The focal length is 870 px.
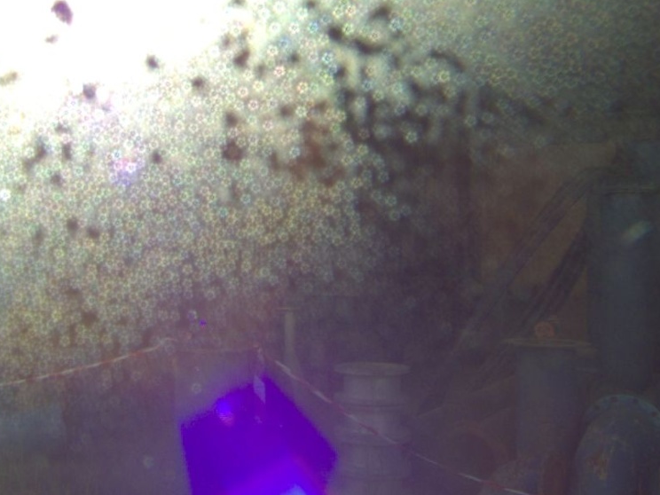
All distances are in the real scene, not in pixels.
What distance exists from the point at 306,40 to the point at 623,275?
343 inches

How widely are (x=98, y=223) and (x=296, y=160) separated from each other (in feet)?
21.6

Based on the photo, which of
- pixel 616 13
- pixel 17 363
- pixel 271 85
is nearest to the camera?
pixel 17 363

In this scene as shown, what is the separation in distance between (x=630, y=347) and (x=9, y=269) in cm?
443

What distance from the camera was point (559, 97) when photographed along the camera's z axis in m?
17.2

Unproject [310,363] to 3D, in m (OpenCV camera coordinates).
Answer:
(-0.21, 1.12, 8.92)

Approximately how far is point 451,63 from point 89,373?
10.3 m

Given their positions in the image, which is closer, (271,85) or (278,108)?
(271,85)

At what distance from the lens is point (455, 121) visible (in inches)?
742

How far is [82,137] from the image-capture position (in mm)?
21856

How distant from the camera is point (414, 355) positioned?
11412mm

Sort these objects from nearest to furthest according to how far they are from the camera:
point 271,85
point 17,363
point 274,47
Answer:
point 17,363 → point 274,47 → point 271,85

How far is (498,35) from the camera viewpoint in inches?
541

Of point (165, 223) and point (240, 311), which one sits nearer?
point (240, 311)

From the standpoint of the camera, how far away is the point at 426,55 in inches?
583

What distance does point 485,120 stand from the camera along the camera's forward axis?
1860 cm

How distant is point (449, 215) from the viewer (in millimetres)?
18948

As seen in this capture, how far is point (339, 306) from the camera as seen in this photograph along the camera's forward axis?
10.9 metres

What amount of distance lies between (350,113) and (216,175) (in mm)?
4432

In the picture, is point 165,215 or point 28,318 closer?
point 28,318

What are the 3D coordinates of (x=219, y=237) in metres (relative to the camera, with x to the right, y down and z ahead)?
(-2.32, -0.20, 18.04)

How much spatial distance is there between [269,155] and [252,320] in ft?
38.9

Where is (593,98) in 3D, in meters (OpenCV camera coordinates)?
(4.70, -2.65, 17.20)
